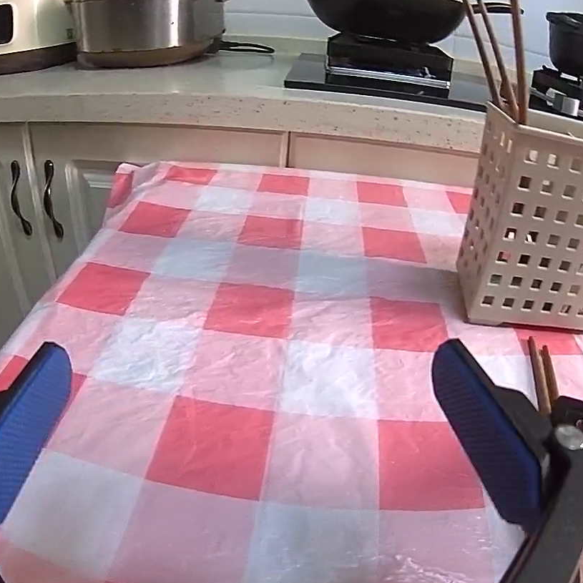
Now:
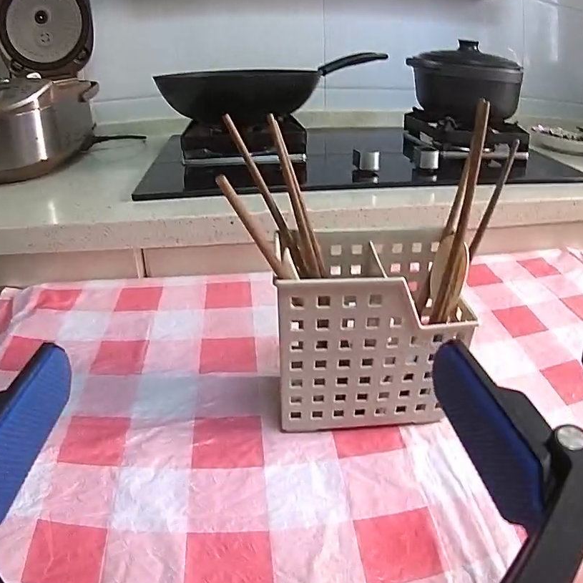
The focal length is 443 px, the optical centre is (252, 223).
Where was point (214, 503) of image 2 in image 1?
[405, 388]
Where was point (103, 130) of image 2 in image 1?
[230, 37]
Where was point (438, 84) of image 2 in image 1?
[575, 43]
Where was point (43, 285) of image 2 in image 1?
[170, 162]
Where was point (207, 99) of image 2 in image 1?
[357, 10]
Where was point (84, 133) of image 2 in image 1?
[213, 34]
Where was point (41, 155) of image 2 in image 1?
[173, 42]
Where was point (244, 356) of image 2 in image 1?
[410, 247]
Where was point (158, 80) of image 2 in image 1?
out of view
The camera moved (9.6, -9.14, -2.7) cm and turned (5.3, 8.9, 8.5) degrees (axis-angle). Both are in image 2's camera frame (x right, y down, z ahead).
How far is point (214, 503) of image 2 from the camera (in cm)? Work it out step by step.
Same point in image 1: (405, 388)
Lens distortion: too large to triangulate
Depth by eye ≈ 26.9 cm
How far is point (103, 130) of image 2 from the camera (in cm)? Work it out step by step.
Same point in image 1: (230, 37)
Lens distortion: too large to triangulate
Depth by eye ≈ 104.6 cm
